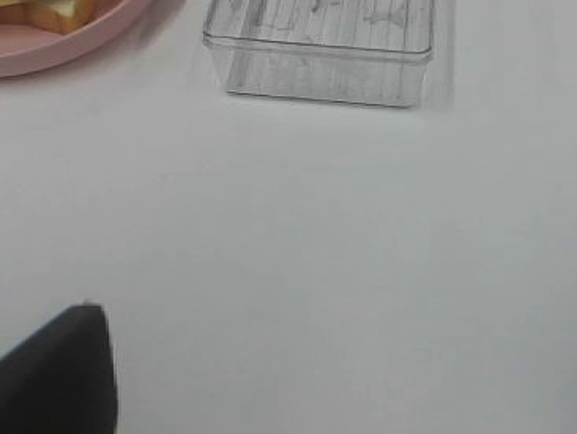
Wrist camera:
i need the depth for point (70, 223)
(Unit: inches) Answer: 17.2 in
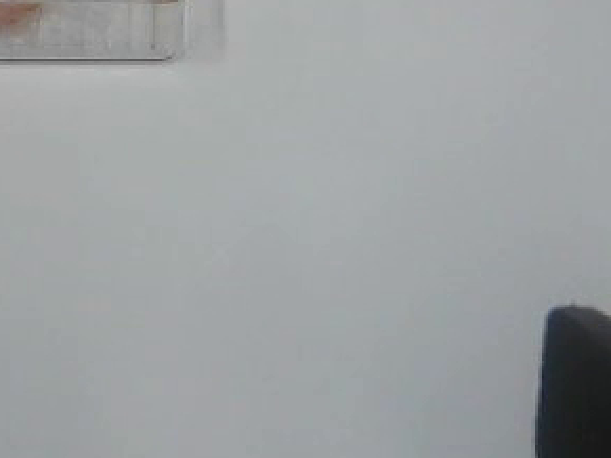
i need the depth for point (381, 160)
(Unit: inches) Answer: 17.6 in
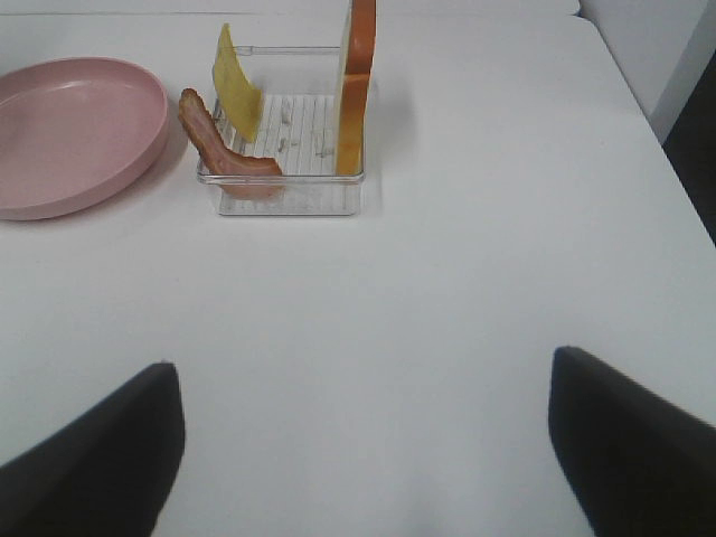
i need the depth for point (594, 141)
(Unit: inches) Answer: 21.2 in
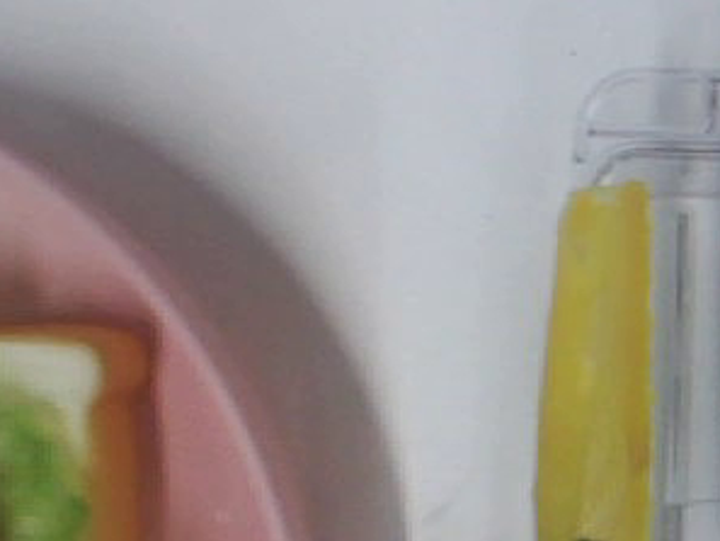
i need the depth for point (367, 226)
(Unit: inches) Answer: 9.6 in
